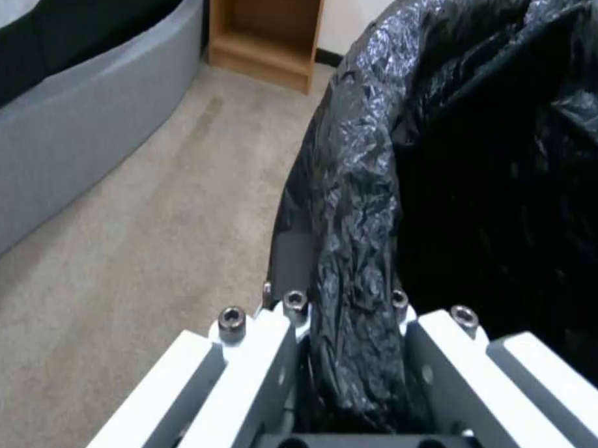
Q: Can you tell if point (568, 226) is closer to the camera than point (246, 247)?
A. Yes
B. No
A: A
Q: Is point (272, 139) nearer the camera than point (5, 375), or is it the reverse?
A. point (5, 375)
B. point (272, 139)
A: A
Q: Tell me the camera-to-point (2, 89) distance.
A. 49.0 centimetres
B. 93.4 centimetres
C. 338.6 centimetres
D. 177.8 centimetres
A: A
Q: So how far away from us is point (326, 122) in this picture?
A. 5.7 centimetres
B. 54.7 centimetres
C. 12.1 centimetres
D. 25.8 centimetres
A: C
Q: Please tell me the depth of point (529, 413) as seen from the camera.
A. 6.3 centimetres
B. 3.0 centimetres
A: A
